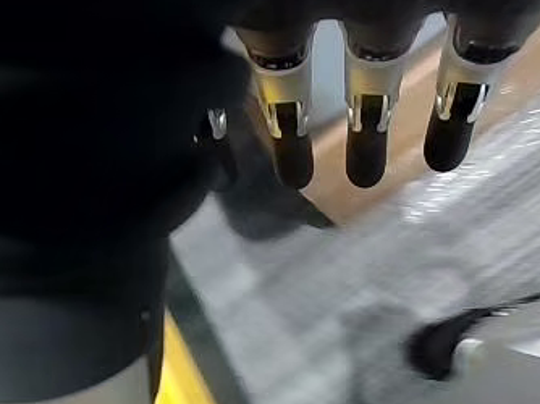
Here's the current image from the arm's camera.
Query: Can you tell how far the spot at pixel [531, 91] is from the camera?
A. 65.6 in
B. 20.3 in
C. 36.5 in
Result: B
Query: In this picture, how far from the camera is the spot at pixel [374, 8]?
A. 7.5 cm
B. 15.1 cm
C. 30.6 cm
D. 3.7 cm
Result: A
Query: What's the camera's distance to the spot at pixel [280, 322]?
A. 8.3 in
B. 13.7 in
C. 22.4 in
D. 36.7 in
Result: C
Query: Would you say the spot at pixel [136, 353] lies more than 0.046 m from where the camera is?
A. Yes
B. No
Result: A
